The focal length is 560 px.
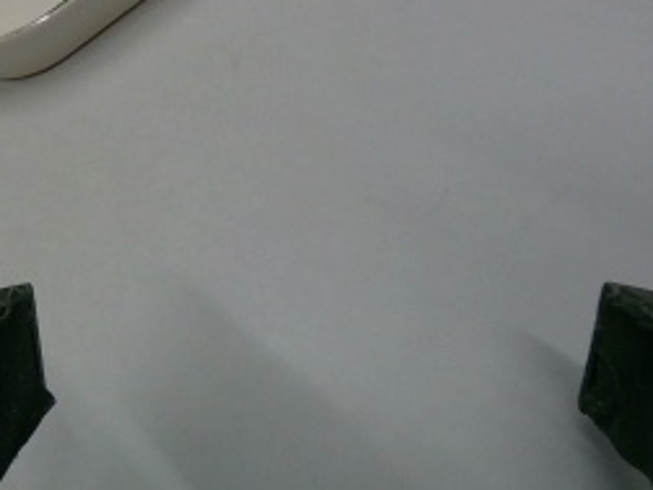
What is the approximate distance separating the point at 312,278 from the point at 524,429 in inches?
1.96

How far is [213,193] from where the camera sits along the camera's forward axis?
0.14 metres

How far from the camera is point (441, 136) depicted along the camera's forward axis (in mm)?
142

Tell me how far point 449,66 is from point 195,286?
8.9cm

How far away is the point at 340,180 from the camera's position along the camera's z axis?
137mm

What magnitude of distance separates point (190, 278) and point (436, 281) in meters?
0.05

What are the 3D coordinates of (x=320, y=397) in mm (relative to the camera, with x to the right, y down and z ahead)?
(-1, 29, 108)

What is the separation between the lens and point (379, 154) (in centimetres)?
14.1

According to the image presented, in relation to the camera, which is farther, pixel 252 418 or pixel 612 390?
pixel 252 418

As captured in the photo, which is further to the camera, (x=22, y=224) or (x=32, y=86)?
(x=32, y=86)

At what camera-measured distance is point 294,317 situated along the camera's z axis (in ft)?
0.39

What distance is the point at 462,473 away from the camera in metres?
0.10

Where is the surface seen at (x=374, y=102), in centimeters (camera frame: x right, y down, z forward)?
(1.2, -3.7, 15.1)

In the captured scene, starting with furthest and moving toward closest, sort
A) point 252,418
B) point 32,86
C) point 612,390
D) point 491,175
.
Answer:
point 32,86, point 491,175, point 252,418, point 612,390

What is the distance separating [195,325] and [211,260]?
1.6cm

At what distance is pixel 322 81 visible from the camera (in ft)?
0.52

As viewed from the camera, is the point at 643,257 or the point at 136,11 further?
the point at 136,11

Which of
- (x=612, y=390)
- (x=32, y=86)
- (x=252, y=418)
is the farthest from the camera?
(x=32, y=86)

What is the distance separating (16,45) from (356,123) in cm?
10.5

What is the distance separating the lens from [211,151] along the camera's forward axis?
0.482 ft

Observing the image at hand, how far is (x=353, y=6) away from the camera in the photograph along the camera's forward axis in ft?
0.57

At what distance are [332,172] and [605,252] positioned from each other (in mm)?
60

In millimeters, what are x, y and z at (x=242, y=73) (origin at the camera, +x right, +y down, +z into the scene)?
(-25, -50, 163)
